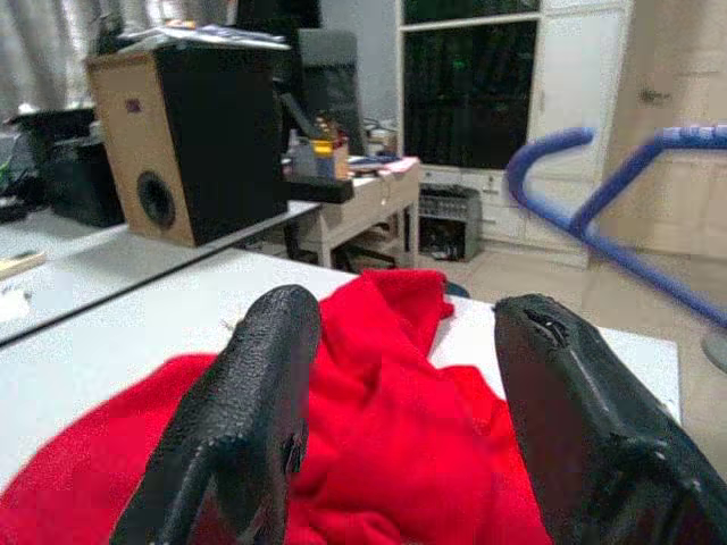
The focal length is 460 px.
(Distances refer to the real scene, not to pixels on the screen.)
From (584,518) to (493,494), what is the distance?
0.189 metres

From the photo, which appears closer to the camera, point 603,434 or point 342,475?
point 603,434

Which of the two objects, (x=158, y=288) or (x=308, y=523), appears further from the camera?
(x=158, y=288)

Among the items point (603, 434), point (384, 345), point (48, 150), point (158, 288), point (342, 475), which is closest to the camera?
point (603, 434)

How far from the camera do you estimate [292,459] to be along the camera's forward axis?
0.244 ft

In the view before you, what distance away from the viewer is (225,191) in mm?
844

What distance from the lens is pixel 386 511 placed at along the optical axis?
0.744 ft

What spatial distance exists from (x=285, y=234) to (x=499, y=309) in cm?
95.8

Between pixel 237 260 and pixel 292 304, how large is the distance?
0.705 m

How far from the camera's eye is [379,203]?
1245 mm

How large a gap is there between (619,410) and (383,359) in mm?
278

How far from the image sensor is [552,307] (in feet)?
0.277

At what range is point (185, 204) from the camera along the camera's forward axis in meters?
0.789

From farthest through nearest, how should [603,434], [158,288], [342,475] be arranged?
[158,288] → [342,475] → [603,434]

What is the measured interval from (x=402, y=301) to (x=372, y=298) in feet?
0.216

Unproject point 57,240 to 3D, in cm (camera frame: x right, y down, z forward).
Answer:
(-59.1, -6.3, 87.8)

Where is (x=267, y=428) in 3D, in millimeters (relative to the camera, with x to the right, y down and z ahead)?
(-13, 21, 61)

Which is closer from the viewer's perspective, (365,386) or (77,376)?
(365,386)

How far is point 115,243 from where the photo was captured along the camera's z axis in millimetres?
848

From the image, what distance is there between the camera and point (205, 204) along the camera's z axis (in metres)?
0.817

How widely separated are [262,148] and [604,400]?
0.904m

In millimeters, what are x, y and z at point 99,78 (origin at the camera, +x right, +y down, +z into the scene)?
(-475, -346, 816)

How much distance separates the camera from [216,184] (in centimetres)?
82.6
